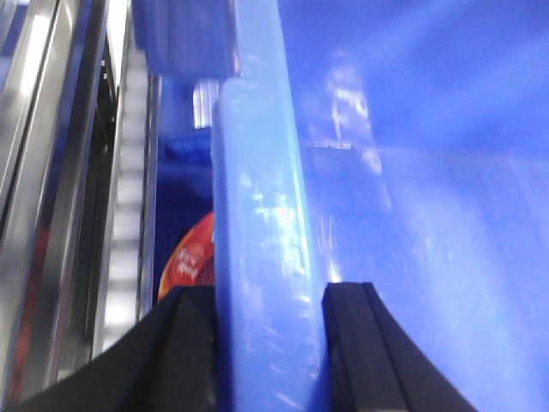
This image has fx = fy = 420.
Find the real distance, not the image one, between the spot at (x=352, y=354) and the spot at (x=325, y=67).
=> approximately 22.0 cm
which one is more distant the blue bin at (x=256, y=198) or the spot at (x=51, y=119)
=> the spot at (x=51, y=119)
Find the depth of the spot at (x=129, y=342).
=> approximately 8.2 cm
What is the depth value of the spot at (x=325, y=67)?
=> approximately 27.0 cm
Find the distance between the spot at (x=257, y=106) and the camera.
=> approximately 11.6 cm
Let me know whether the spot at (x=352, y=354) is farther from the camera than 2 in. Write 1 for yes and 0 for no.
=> 1
